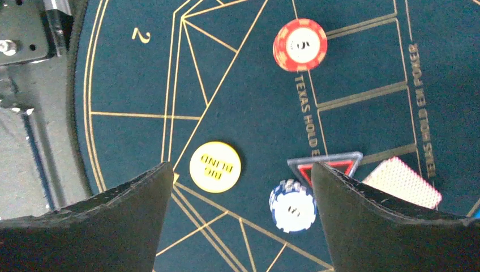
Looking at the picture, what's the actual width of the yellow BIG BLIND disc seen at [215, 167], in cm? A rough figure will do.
5 centimeters

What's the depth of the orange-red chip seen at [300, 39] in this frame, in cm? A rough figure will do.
20 centimeters

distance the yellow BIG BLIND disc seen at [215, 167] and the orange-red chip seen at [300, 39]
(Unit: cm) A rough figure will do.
14 centimeters

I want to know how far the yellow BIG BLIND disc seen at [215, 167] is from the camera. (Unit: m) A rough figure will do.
0.24 meters

